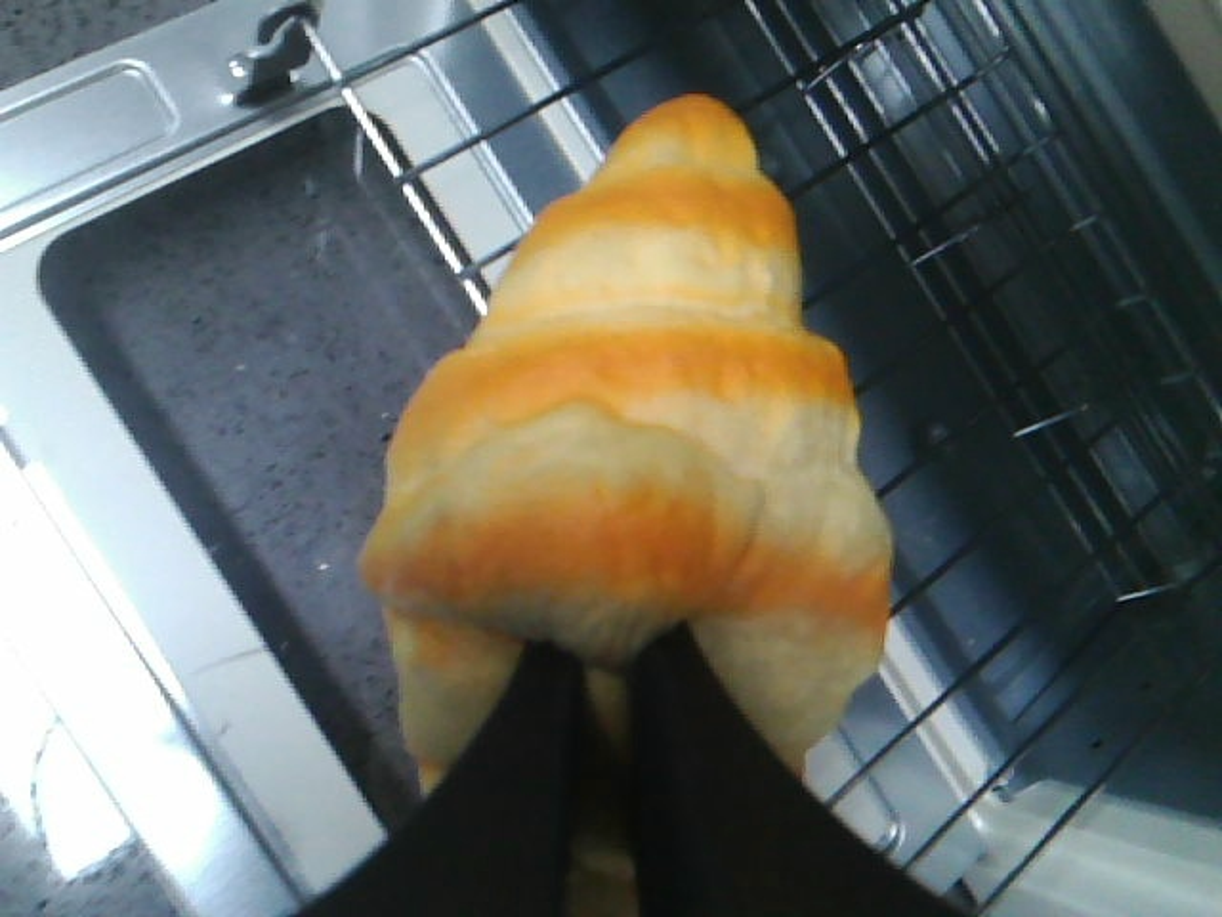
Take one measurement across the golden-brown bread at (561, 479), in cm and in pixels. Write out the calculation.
Actual size ≈ 6.7 cm
Opposite edges: (375, 528), (852, 404)
Size in the image = √((852 - 375)² + (528 - 404)²) = 493 px
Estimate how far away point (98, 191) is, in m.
0.212
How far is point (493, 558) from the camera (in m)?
0.104
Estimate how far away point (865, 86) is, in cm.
31.4
